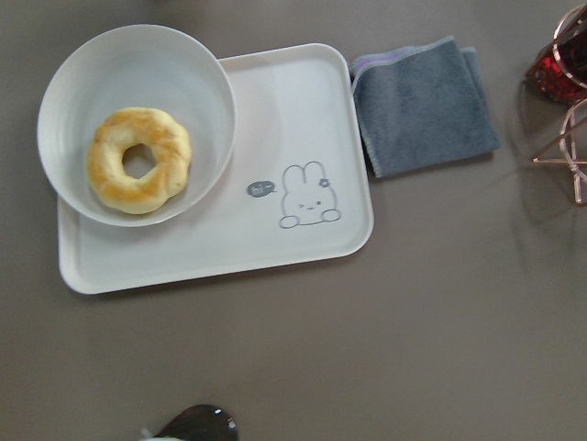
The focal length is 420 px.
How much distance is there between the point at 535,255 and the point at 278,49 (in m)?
0.327

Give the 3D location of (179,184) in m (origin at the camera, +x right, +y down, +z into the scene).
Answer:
(-0.110, -0.033, 0.403)

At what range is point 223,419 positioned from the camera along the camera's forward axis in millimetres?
383

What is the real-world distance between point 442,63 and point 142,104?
308mm

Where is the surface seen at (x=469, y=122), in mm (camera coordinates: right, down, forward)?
(168, -93, 409)

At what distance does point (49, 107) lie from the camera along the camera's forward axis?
16.63 inches

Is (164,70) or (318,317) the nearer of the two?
(318,317)

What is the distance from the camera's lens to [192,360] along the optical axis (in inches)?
15.69

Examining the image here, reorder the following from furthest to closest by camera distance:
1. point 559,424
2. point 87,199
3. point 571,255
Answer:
point 87,199 > point 571,255 > point 559,424

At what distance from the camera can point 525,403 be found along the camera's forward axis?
1.216 ft

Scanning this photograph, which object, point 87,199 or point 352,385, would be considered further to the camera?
point 87,199

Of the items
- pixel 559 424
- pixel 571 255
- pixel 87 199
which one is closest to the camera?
pixel 559 424

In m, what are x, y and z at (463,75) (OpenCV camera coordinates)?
(0.167, -0.141, 0.419)

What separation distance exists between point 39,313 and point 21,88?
24.7cm

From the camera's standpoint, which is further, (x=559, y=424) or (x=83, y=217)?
(x=83, y=217)

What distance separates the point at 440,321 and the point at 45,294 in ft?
1.256

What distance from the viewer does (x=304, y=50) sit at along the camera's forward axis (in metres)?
0.440

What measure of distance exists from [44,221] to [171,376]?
205 millimetres

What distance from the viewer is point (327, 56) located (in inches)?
17.25

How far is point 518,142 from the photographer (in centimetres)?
41.4

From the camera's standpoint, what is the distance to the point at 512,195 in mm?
405

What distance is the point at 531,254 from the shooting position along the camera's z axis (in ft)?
1.291

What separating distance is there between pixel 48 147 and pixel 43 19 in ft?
0.559
